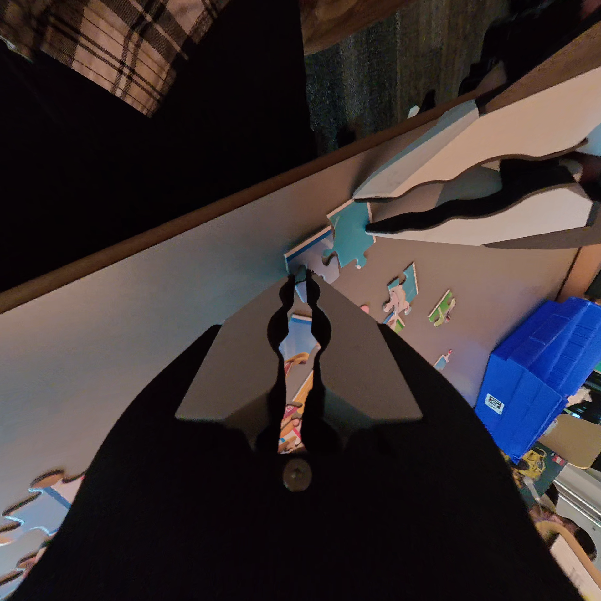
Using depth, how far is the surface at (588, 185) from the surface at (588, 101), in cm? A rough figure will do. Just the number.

5

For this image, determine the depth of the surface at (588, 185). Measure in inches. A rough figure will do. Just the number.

5

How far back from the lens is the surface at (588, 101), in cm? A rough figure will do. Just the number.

9

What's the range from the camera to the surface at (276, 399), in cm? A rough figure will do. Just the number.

7

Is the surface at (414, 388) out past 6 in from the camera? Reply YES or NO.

NO

